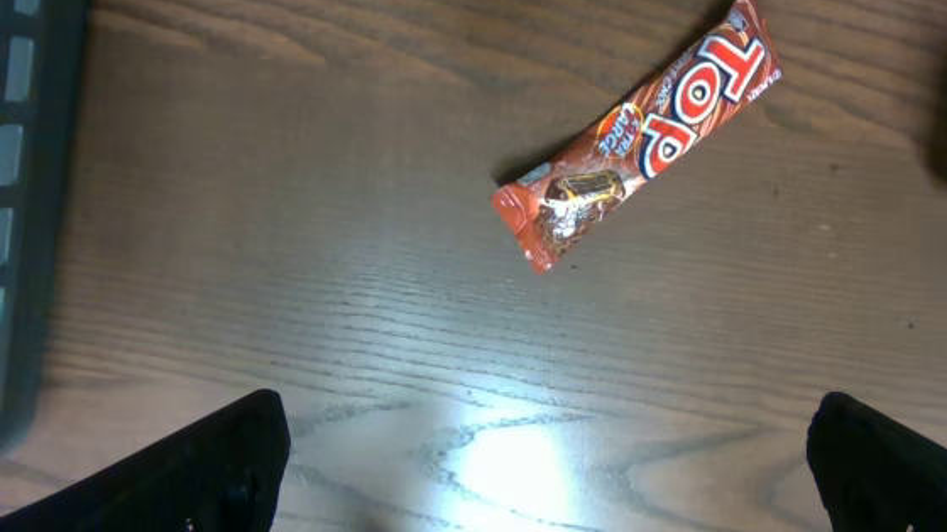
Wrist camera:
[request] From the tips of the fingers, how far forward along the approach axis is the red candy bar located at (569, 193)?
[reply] Around 19.0 cm to go.
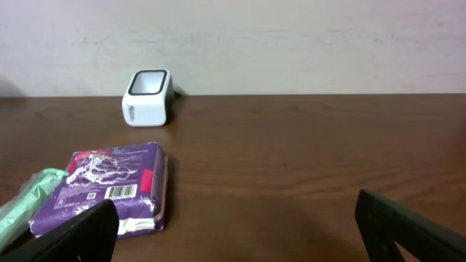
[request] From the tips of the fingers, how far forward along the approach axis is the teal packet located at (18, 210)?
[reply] Around 13.6 cm to go.
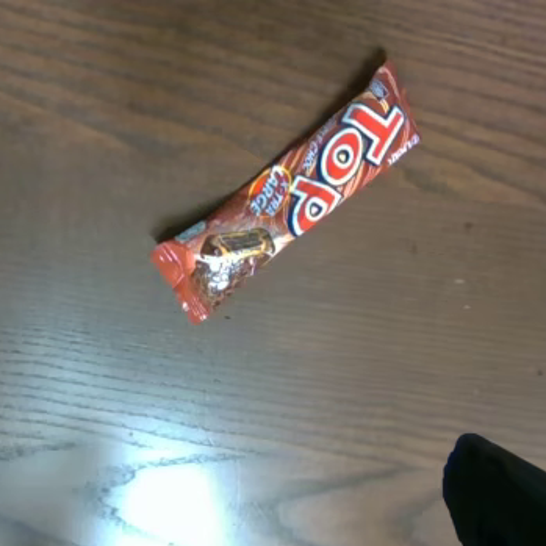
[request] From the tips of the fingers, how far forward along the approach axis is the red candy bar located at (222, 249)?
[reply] Around 19.0 cm to go.
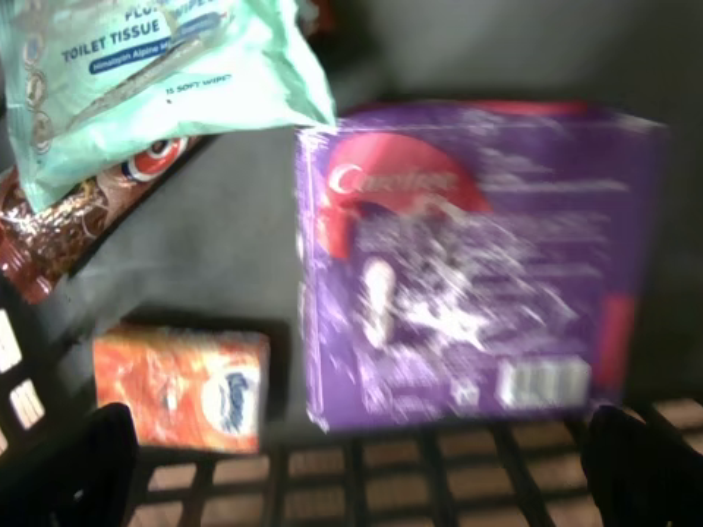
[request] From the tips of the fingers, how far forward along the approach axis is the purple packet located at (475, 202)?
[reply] Around 8.2 cm to go.
